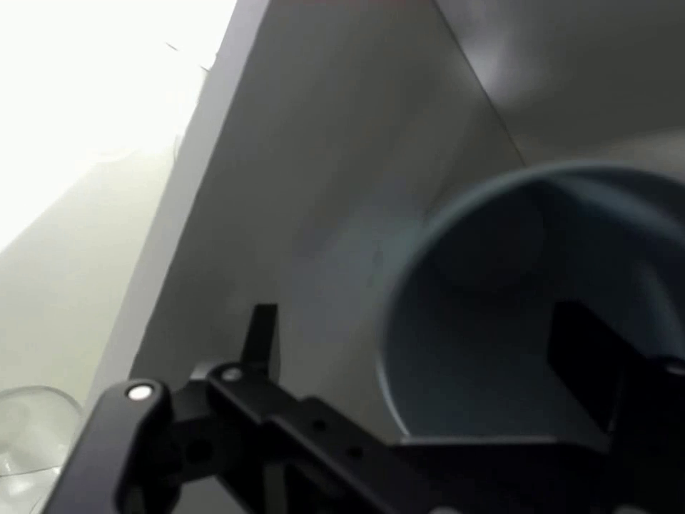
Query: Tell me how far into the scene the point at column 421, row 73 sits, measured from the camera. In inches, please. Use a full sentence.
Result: The camera is separated from the point at column 421, row 73 by 8 inches.
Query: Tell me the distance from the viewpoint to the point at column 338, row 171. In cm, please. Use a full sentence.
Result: In this image, the depth of the point at column 338, row 171 is roughly 18 centimetres.
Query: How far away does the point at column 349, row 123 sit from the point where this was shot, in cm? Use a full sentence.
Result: In camera coordinates, the point at column 349, row 123 has a depth of 17 centimetres.
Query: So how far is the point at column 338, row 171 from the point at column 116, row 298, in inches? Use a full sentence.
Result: The direct distance between the point at column 338, row 171 and the point at column 116, row 298 works out to 12 inches.
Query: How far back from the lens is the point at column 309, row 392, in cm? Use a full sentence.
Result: From the lens, the point at column 309, row 392 is about 21 centimetres away.
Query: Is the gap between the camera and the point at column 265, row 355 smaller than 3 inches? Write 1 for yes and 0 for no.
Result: 0
